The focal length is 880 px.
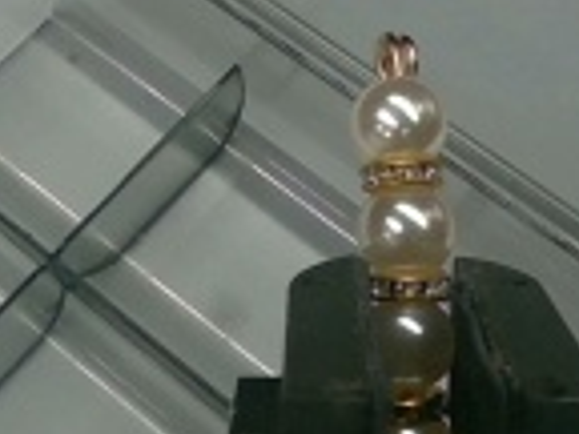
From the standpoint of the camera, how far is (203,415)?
0.19m

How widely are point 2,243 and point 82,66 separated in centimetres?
5.0

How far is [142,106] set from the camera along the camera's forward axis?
222mm

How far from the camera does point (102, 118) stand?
0.22 meters

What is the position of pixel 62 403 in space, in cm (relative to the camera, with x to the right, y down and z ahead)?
(-5.0, 4.1, 19.3)

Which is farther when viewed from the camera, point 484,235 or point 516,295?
point 484,235

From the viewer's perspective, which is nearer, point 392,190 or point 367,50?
point 392,190

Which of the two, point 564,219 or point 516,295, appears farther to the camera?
point 564,219

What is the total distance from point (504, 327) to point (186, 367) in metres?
0.12

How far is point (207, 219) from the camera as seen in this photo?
20.9 centimetres

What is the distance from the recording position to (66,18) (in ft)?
0.76

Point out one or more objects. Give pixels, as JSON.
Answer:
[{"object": "pearl bead strand", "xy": [404, 231]}]

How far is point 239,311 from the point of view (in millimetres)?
199

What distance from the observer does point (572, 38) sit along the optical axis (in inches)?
8.71

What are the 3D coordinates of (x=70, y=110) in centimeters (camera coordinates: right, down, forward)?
(-5.4, -2.6, 22.3)

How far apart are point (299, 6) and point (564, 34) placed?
0.222 ft

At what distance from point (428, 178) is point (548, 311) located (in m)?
0.02

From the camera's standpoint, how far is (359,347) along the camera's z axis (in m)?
0.09
